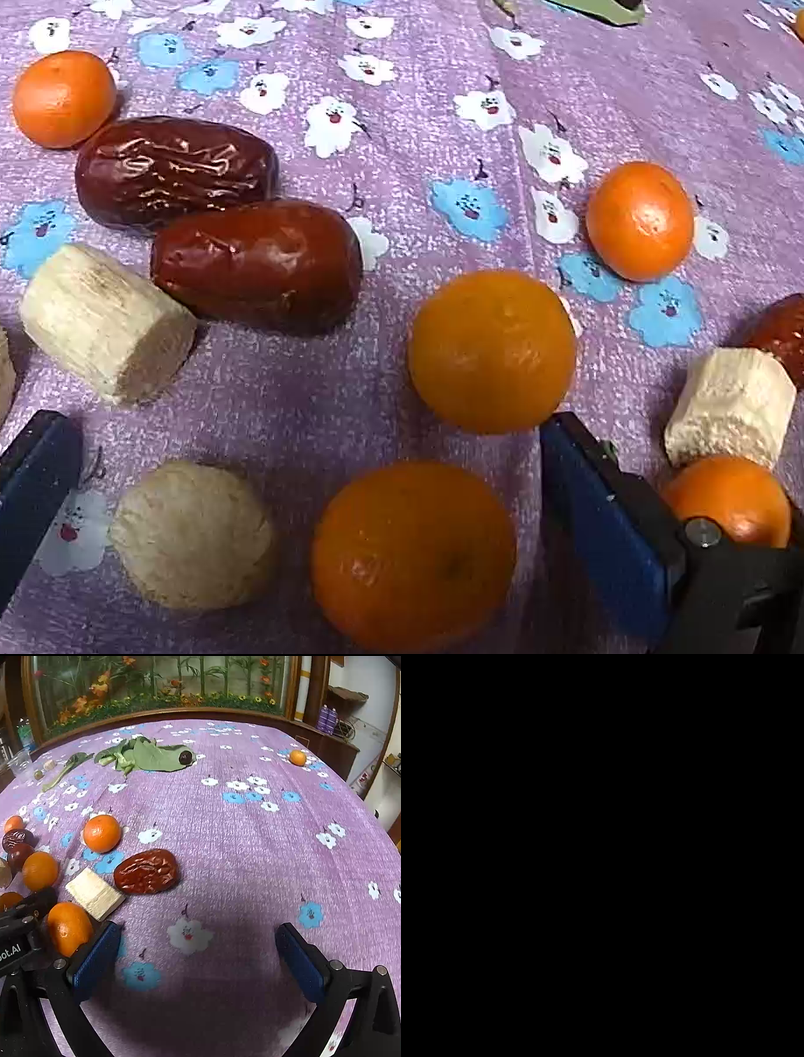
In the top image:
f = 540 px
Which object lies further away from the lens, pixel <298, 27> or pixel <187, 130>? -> pixel <298, 27>
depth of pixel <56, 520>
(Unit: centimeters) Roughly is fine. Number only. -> 9
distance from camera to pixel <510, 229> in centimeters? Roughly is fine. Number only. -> 15
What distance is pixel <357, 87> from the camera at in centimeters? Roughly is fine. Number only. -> 16
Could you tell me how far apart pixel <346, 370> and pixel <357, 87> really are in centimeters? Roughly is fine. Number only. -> 10
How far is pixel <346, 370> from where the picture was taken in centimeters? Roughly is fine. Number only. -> 12
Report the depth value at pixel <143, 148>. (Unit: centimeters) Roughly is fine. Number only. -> 11
